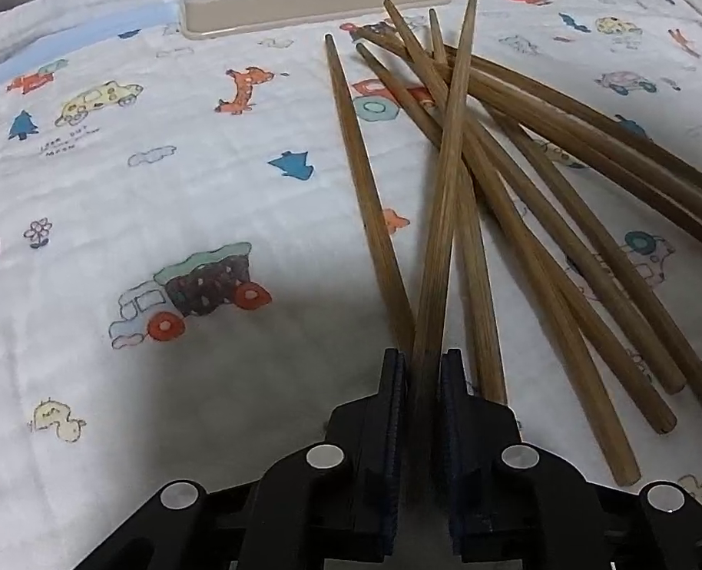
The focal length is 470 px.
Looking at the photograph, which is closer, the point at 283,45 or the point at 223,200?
the point at 223,200

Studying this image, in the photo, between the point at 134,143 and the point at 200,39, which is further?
the point at 200,39

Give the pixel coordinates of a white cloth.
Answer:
[58,199]

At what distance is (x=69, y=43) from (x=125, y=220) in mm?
189

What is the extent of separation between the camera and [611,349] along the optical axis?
133 millimetres

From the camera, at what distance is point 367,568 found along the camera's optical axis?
0.329 feet

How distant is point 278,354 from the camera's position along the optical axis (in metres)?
0.134

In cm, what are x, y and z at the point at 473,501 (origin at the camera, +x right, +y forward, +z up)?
(1.9, 7.2, -3.7)

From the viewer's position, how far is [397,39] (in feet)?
0.790

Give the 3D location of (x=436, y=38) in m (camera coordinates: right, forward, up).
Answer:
(0.045, 0.238, 0.139)

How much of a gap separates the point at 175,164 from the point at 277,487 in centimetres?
14.5

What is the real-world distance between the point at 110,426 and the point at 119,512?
0.97 inches

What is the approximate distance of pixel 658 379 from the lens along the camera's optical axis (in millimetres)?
129

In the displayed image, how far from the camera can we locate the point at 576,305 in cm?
14.2

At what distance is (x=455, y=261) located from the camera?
15.5 centimetres

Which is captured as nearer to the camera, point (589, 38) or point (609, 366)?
point (609, 366)

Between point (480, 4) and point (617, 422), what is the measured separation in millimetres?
307

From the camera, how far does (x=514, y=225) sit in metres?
0.159
